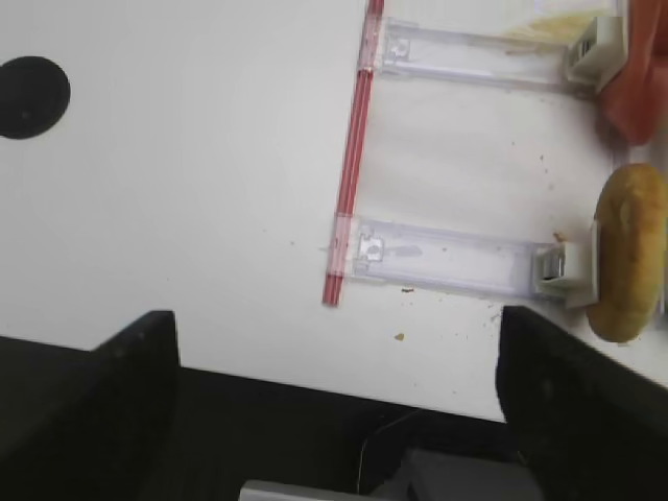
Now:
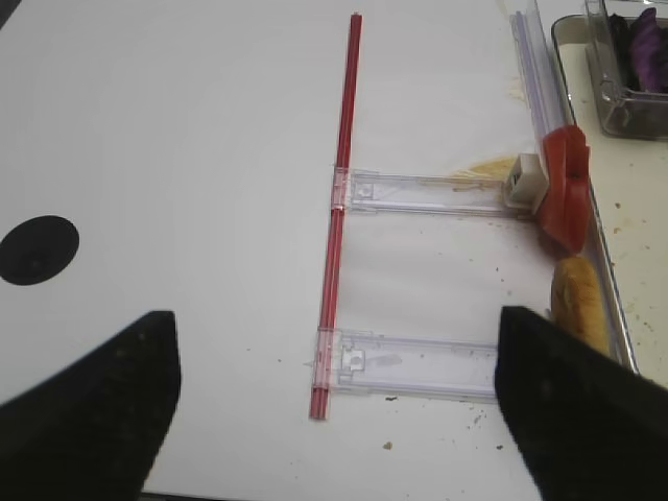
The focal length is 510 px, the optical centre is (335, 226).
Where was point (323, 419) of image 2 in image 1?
[335, 305]
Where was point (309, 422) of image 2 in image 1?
[321, 308]
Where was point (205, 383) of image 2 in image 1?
[214, 261]
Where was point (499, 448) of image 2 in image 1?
hidden
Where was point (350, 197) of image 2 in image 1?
[381, 56]
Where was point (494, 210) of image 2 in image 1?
[549, 83]
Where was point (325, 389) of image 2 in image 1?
[339, 277]
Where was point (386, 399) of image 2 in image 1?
[402, 290]
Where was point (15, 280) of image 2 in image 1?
[6, 134]
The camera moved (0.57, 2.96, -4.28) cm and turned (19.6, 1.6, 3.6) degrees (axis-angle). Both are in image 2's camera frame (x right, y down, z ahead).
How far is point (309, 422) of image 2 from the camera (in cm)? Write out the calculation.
In image 1: (321, 308)
Lens distortion: small
With the camera's turn undone = (321, 308) rotated by (-19.6, -1.6, -3.6) degrees = (316, 507)
Parallax in y = 507 - 422 = 85 px
Pixels from centre = 507 - 226 = 281 px
Depth = (focal length * move down - pixels from centre * move ahead) / parallax = (510 * 2.96 - 281 * (-4.28)) / 85 = (1509.6 - (-1202.68)) / 85 = 2712.28 / 85 = 31.9 cm
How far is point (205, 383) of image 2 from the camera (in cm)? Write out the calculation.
In image 1: (214, 261)
Lens distortion: small
With the camera's turn undone = (214, 261) rotated by (-19.6, -1.6, -3.6) degrees = (195, 458)
Parallax in y = 458 - 383 = 75 px
Pixels from centre = 458 - 226 = 232 px
Depth = (focal length * move down - pixels from centre * move ahead) / parallax = (510 * 2.96 - 232 * (-4.28)) / 75 = (1509.6 - (-992.96)) / 75 = 2502.56 / 75 = 33.4 cm
